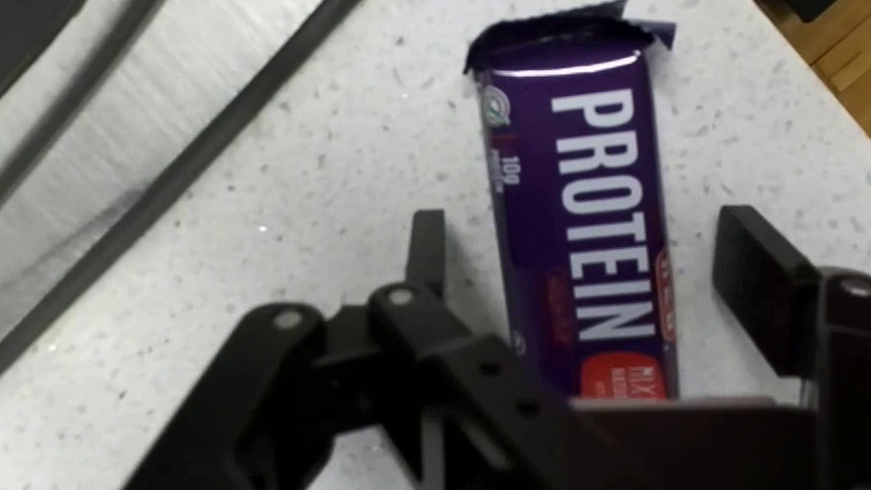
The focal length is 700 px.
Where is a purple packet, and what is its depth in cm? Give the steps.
Position in the image: (556, 66)
Edges: (494, 201), (662, 199)
Apparent span = √((662 − 494)² + (201 − 199)²) = 168 px
True span ≈ 3.6 cm
Depth = focal length × true span / apparent span = 700 × 3.6 / 168 = 15.0 cm
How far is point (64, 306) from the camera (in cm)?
18.5
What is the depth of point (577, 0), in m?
0.163
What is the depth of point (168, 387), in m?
0.189
